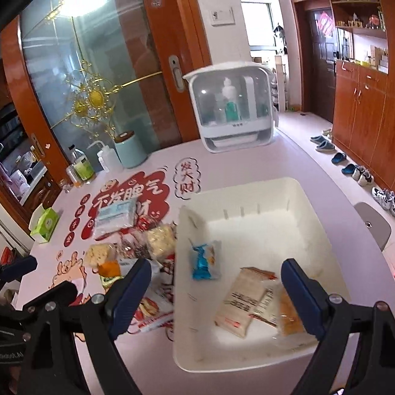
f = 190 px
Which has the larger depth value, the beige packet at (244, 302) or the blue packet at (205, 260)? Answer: the blue packet
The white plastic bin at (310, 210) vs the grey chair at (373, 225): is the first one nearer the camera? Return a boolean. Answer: true
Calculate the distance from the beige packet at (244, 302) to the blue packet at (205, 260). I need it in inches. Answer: 4.2 in
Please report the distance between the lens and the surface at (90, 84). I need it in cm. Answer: 57.5 cm
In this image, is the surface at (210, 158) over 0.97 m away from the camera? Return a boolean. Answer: false
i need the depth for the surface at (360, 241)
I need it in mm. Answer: 272 mm
